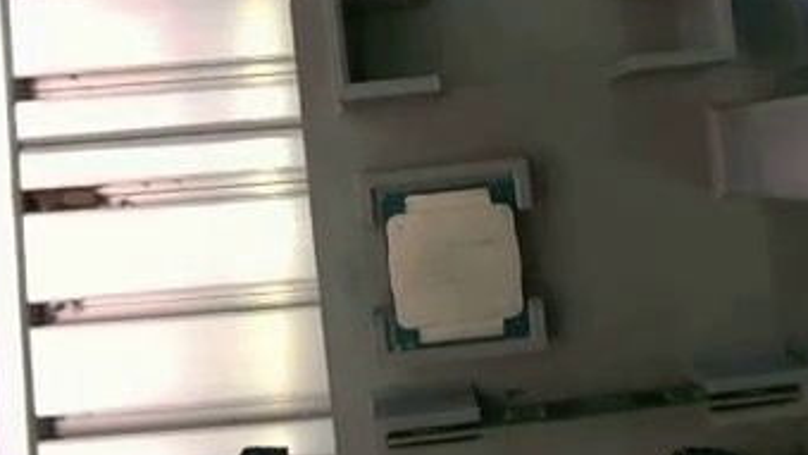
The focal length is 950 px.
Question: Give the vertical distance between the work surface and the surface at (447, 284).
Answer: 2.2 centimetres

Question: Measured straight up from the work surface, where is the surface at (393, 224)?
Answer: 2.2 centimetres

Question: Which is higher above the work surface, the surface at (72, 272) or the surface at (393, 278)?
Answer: the surface at (393, 278)

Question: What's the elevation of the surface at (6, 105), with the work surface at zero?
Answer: 0.0 centimetres

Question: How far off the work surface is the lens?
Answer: 33.6 centimetres

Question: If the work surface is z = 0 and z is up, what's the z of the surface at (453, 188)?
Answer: 1.8 centimetres

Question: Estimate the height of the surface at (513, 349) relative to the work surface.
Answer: 1.9 centimetres

